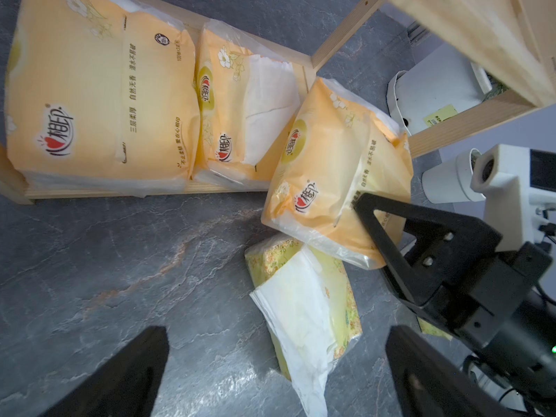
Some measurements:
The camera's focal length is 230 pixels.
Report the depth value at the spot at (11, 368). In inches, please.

5.8 inches.

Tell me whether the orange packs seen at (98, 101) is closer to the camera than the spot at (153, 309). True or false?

True.

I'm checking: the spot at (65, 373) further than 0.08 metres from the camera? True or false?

True.

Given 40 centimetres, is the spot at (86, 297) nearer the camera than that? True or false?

True.

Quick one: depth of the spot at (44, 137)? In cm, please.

12.6 centimetres.

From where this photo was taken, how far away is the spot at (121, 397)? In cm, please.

7.1 centimetres.

